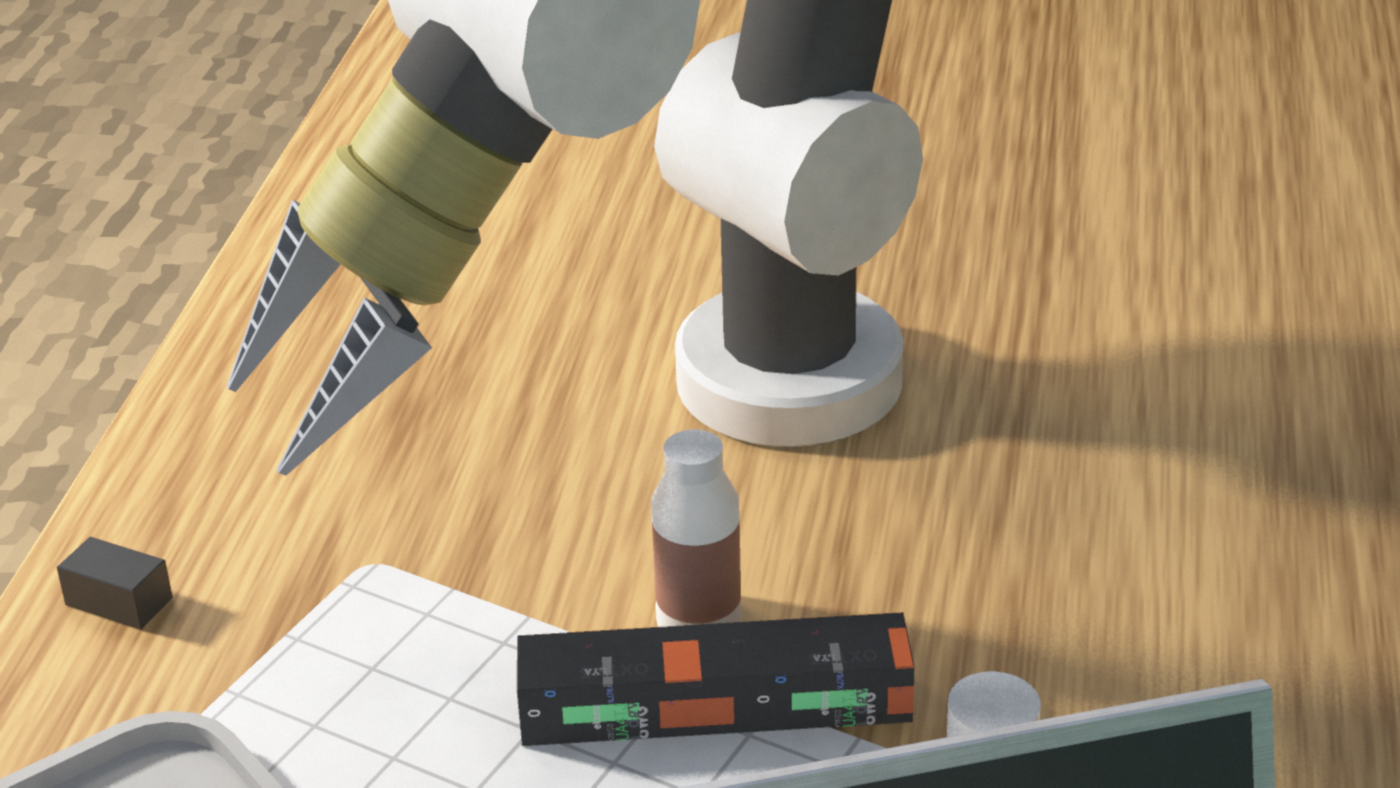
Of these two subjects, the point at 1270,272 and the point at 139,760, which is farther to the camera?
the point at 1270,272

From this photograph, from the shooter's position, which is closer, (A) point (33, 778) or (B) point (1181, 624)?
(A) point (33, 778)

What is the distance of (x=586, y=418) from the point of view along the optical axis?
1.42 meters

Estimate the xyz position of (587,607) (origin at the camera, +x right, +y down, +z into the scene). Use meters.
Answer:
(-0.060, 0.114, 1.279)

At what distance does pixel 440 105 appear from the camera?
3.646 ft

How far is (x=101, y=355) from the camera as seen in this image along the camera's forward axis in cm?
294.0

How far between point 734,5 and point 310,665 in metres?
0.81

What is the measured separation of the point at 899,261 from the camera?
1.56 metres

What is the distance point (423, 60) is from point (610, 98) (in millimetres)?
89

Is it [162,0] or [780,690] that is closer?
[780,690]

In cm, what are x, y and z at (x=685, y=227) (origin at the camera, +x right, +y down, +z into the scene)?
(-1.0, -11.1, 159.9)

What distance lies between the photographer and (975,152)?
1.67 meters

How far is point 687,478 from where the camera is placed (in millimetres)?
1198

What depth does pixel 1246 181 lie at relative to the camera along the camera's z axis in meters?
1.63

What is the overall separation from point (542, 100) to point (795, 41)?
0.779 feet

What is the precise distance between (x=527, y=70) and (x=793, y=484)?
0.37m

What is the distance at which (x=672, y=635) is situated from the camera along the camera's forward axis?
1197 mm
